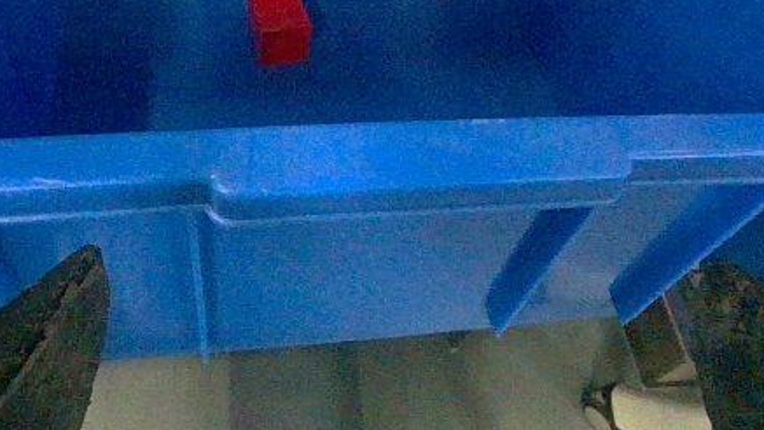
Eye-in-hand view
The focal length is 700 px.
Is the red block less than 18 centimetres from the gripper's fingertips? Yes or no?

No

